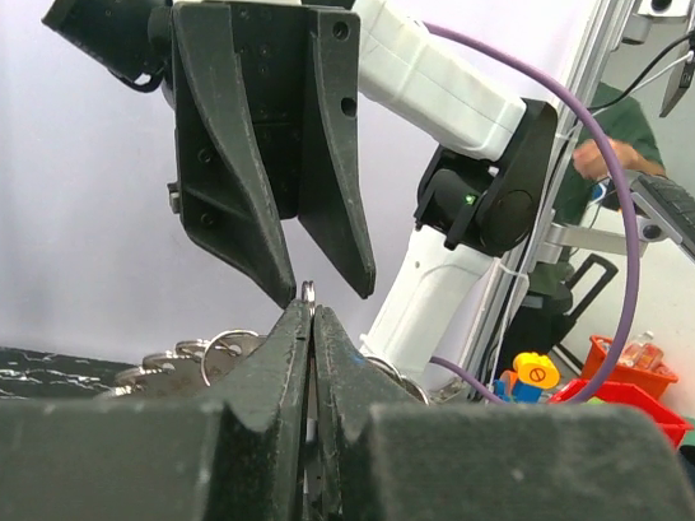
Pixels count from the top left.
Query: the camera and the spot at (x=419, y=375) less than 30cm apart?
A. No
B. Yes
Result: A.
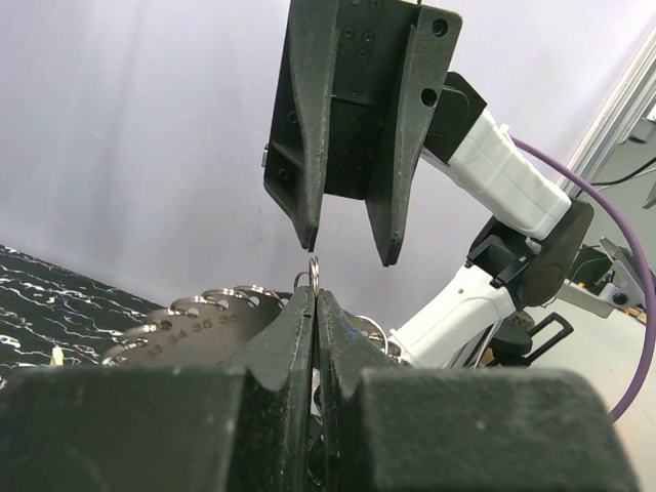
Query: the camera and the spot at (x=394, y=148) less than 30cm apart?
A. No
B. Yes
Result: B.
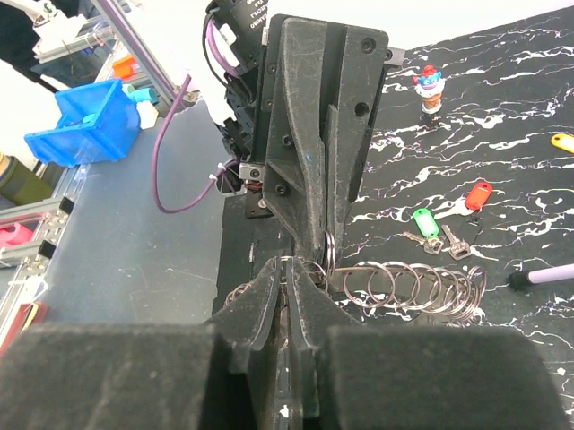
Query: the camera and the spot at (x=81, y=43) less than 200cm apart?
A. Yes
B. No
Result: A.
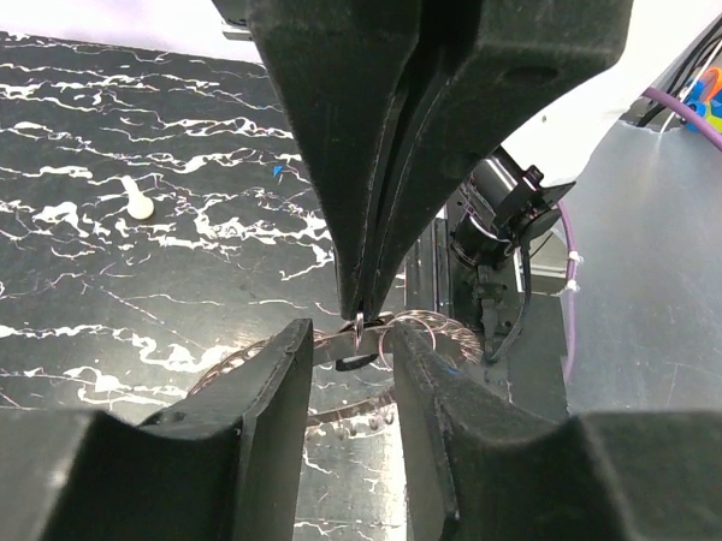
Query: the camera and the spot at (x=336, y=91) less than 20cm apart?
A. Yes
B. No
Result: A.
